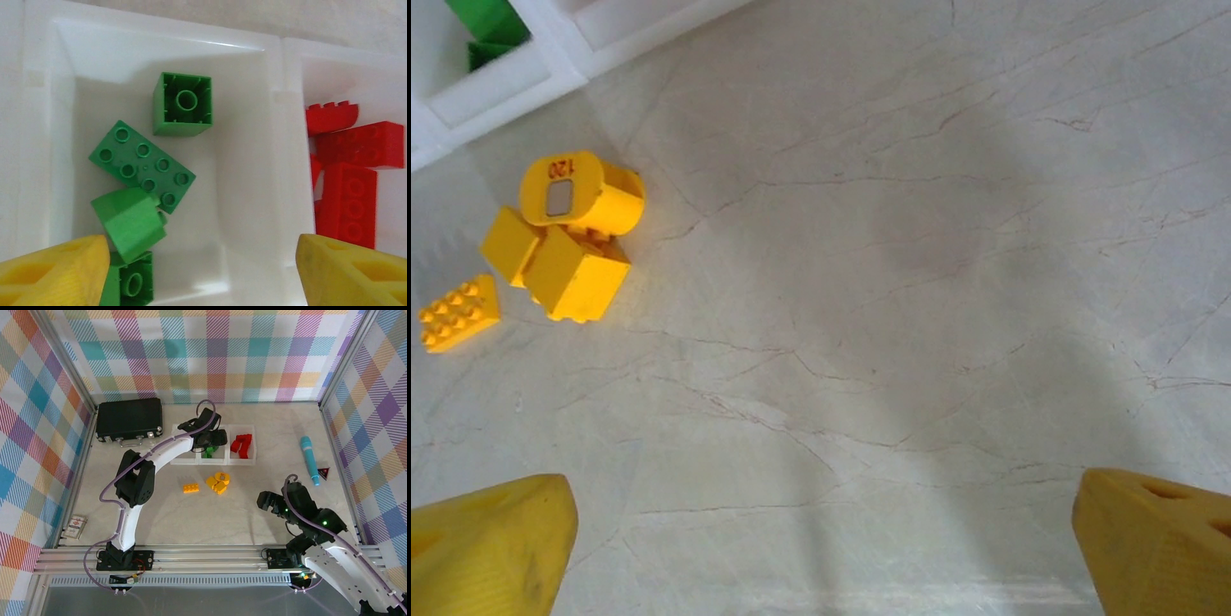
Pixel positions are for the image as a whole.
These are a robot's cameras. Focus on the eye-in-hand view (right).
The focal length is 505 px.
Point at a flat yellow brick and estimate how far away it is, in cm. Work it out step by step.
Position in the image: (460, 314)
Opposite edges: (448, 293), (472, 336)
Apparent size = √((472 − 448)² + (336 − 293)²) = 49 px
Actual size ≈ 3.2 cm
Depth = focal length × actual size / apparent size = 505 × 3.2 / 49 = 33.0 cm
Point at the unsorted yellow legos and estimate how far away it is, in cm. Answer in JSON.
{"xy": [574, 272], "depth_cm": 25.6}
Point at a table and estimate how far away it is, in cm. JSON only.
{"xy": [924, 321], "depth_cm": 21.2}
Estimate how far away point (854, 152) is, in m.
0.233
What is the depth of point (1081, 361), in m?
0.187
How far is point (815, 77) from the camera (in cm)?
24.6
